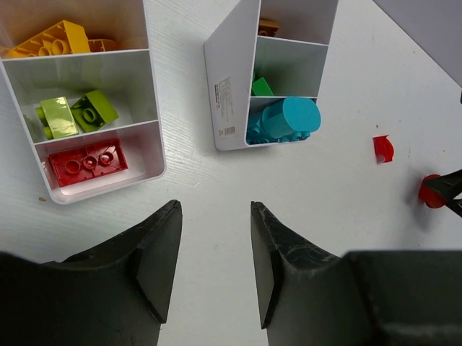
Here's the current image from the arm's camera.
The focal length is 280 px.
Where's the yellow lego at x=66, y=37 relative to the claw, left or right?
Answer:
Left!
From the tips of the fingers, how far forward along the approach axis is the yellow lego at x=66, y=37? No need to be exact.
Answer:
6 inches in the pointing direction.
